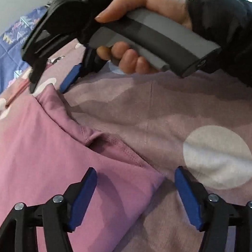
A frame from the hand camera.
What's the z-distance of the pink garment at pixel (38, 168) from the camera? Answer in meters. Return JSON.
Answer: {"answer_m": 0.155}
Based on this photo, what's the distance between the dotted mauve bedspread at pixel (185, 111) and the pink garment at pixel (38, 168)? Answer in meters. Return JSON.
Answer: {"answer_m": 0.187}
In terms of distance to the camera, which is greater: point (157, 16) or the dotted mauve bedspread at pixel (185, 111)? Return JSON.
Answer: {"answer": "dotted mauve bedspread at pixel (185, 111)"}
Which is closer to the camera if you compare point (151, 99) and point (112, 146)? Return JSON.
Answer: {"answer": "point (112, 146)"}
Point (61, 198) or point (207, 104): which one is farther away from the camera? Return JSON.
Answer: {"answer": "point (207, 104)"}
